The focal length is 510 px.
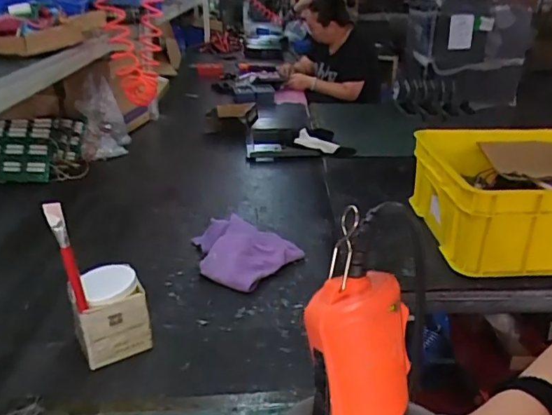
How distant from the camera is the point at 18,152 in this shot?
155.8 centimetres

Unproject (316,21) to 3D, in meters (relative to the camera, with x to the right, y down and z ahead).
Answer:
(0.193, -0.881, 2.414)

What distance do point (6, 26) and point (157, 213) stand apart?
1.788 feet

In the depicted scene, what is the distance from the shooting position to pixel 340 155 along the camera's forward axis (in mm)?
1647

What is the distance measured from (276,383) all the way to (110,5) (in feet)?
4.28

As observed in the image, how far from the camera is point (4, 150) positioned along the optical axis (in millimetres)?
1557

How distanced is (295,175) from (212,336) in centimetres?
75.4

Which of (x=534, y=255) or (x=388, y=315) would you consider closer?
(x=388, y=315)

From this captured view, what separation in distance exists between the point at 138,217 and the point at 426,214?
732 mm

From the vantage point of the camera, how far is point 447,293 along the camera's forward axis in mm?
992

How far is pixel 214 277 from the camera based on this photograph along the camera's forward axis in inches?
40.84

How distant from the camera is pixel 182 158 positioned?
1574 mm

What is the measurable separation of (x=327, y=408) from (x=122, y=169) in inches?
56.93

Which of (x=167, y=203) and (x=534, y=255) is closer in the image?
(x=534, y=255)

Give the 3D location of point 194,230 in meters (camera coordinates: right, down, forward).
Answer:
(-0.198, 0.058, 1.269)

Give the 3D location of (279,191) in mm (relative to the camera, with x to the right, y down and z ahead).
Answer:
(11, -46, 1485)

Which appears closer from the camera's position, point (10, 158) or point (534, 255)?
point (534, 255)

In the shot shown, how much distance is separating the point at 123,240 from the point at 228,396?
56.0 cm

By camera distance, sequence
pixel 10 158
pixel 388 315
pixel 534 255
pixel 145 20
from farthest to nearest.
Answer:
1. pixel 145 20
2. pixel 10 158
3. pixel 534 255
4. pixel 388 315

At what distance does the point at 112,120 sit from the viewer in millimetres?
1814

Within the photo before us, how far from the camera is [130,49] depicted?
161.5cm

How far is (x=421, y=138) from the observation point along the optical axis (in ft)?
3.88

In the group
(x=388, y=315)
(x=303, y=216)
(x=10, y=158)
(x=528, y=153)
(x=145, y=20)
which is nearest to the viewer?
(x=388, y=315)
